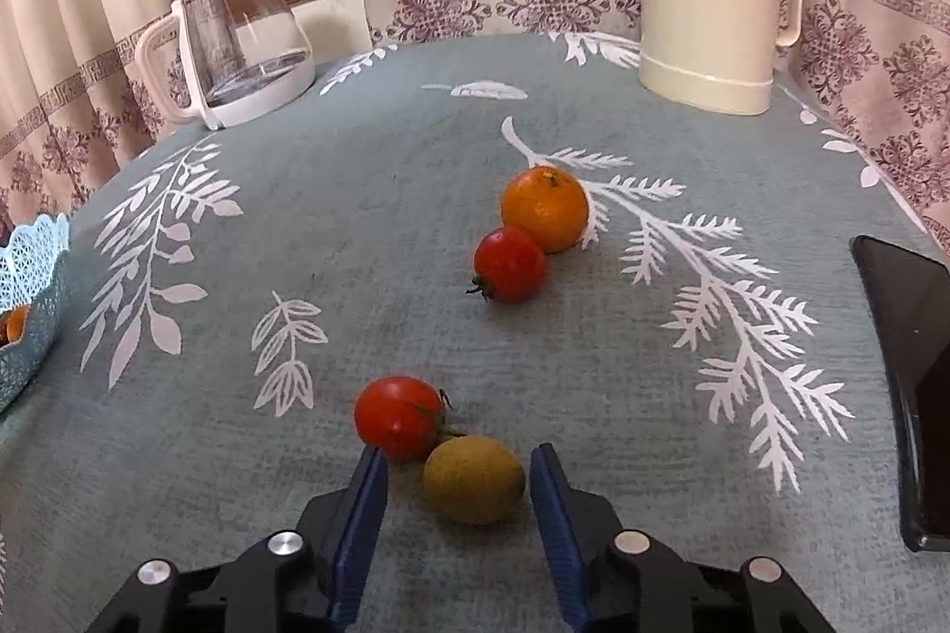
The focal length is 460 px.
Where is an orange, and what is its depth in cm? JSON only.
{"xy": [546, 201], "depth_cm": 18.0}
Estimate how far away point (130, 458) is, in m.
0.156
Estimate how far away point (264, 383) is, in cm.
17.4
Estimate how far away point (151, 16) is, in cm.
45.9
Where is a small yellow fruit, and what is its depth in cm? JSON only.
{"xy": [472, 478], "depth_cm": 11.7}
